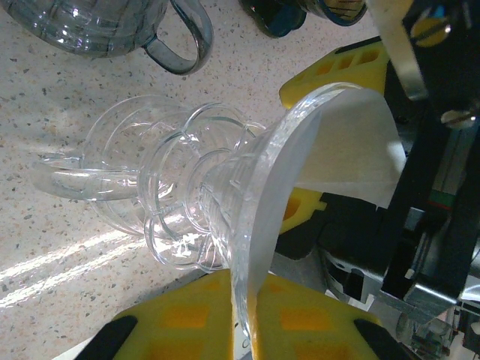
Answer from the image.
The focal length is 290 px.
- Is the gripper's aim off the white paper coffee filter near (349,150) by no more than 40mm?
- Nope
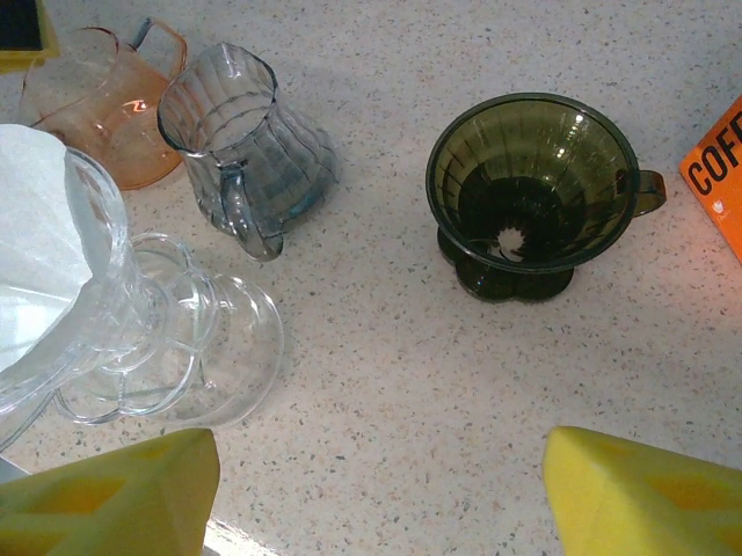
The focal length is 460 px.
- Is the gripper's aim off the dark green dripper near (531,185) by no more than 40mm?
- Nope
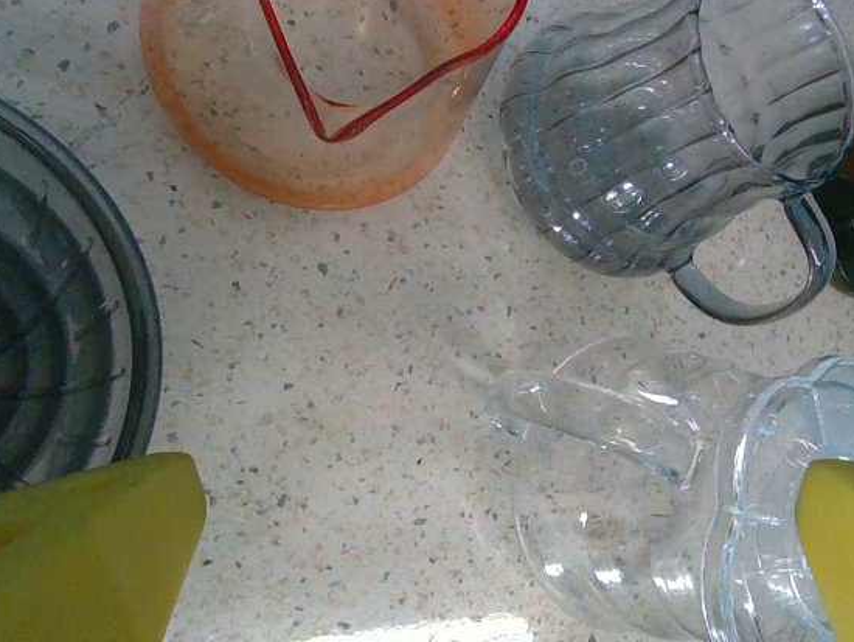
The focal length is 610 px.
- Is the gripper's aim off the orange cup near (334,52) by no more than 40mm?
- Nope
